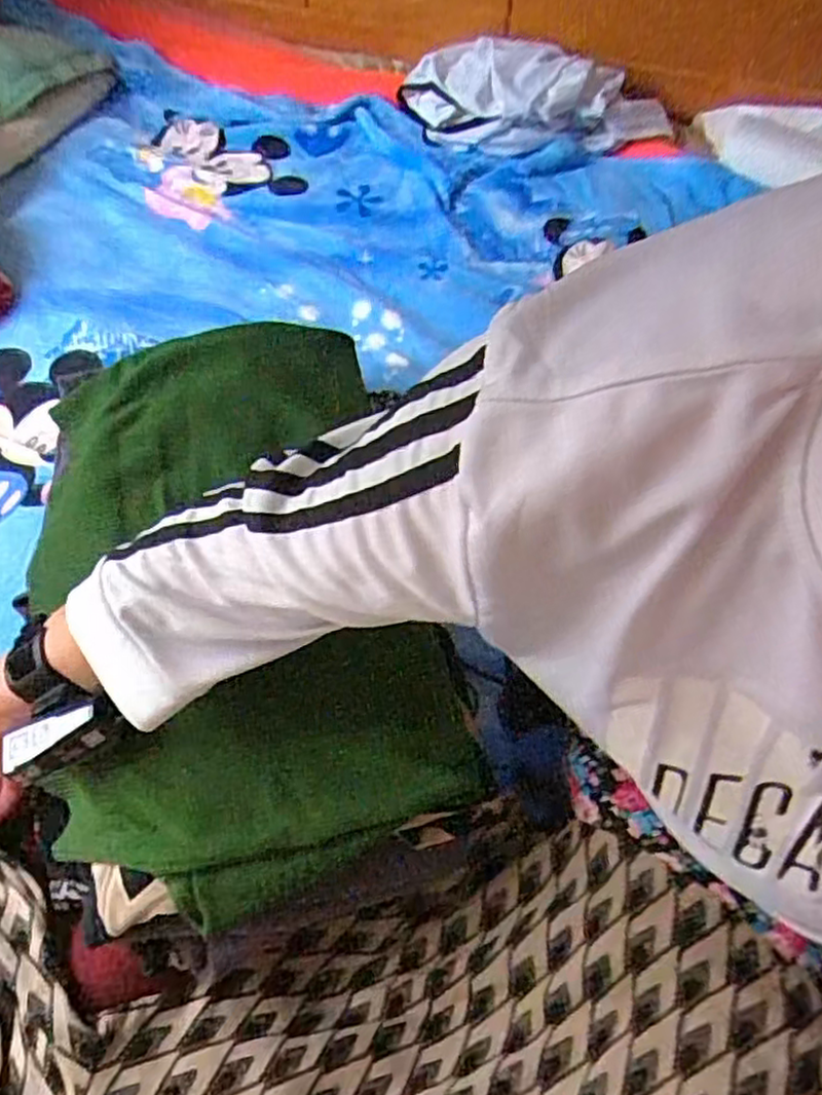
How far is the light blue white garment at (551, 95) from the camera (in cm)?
97.0
